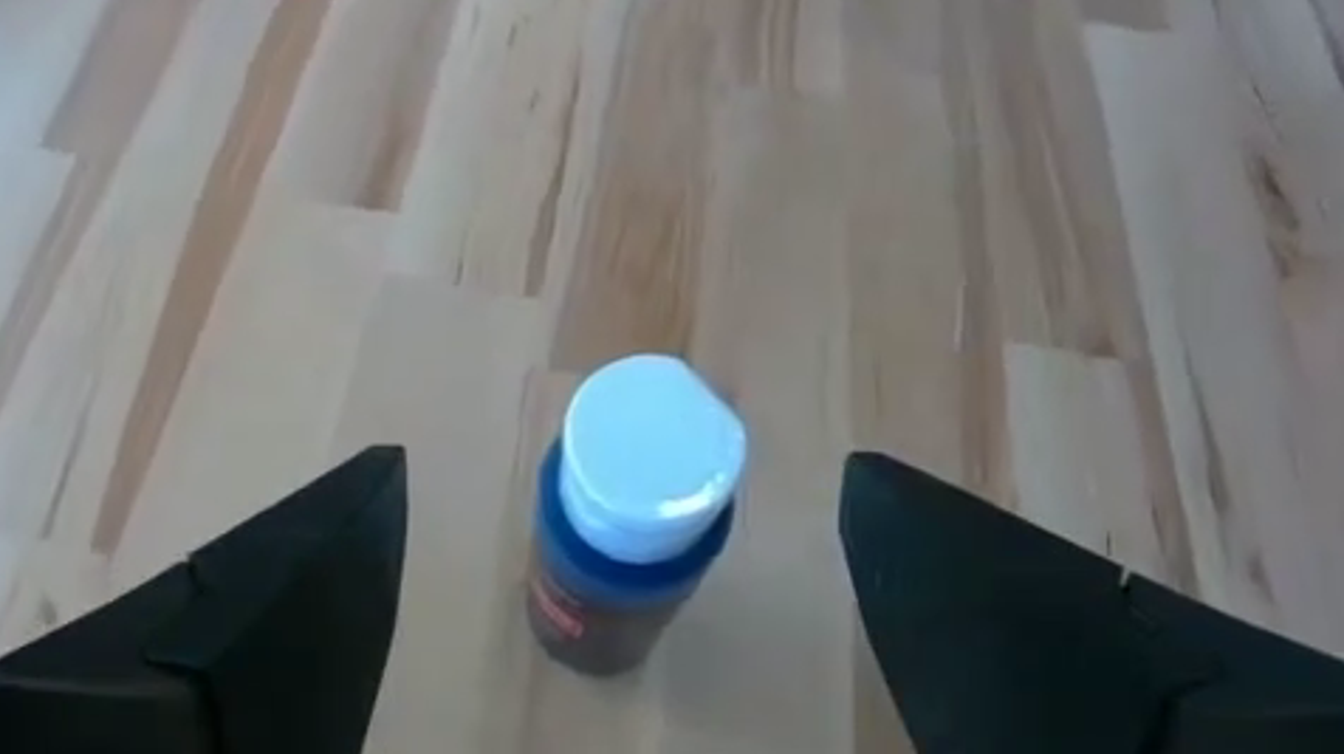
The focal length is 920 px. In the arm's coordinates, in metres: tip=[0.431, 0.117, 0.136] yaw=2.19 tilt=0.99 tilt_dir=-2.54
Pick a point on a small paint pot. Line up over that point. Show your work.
Small paint pot: at (625, 543)
Spot straight below the gripper: (584, 745)
Gap right in the image: about 0.002 m
Gap up in the image: about 0.010 m
Image right, in the arm's axes = (cos(yaw), sin(yaw)) = (cos(2.19), sin(2.19)) = (-0.580, 0.814)
Image up, in the arm's axes = (-sin(yaw), cos(yaw)) = (-0.814, -0.580)
Move = gap right * image right + gap up * image up = 0.002 * (-0.580, 0.814) + 0.010 * (-0.814, -0.580) = (-0.009, -0.004) m
New position = tip + move = (0.431, 0.117) + (-0.009, -0.004) = (0.422, 0.113) m
Length of the move = sqrt((-0.009)^2 + (-0.004)^2) = 0.010 m
Lined up before moving (within 0.02 m)? 0.010 < 0.02, so yes
